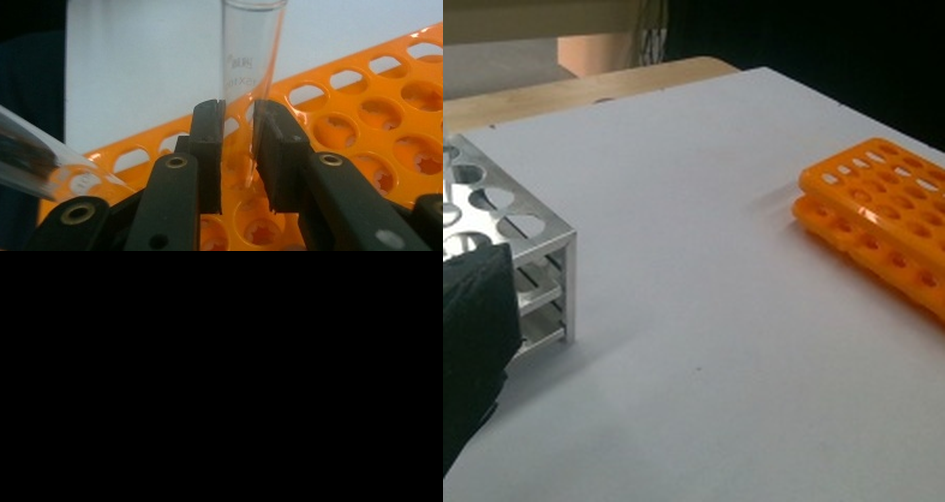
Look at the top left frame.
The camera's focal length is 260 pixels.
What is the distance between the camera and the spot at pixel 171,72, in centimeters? roughly 22.5cm
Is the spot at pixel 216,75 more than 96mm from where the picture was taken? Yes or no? yes
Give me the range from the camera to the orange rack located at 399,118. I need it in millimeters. roughly 112mm
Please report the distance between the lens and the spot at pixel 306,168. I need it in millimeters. roughly 74mm
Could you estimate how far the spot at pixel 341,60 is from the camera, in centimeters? roughly 13.8cm
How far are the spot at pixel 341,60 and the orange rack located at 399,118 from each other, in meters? roughly 0.042m
